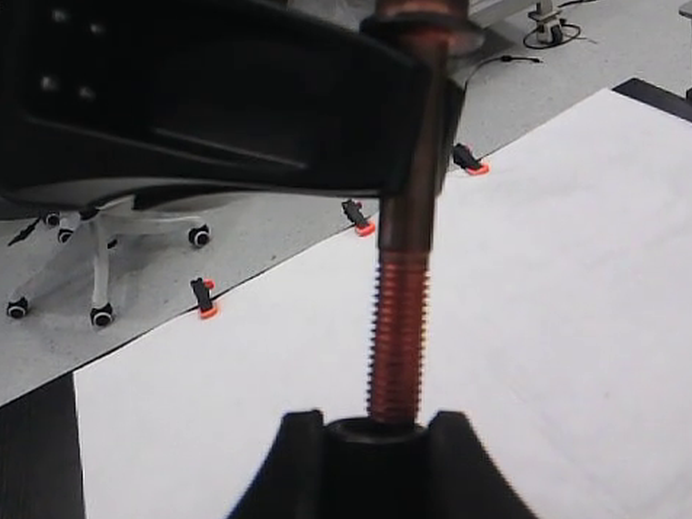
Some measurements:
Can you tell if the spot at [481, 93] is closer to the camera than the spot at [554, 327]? No.
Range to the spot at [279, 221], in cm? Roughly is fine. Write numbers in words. Two hundred thirty-three centimetres.
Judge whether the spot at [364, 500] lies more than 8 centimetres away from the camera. Yes.
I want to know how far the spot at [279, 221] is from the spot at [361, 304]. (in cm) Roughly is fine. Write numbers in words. One hundred seventy-three centimetres.
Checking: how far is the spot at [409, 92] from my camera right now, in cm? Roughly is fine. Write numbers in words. Nine centimetres.
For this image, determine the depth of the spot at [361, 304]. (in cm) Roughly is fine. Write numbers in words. Sixty-two centimetres.
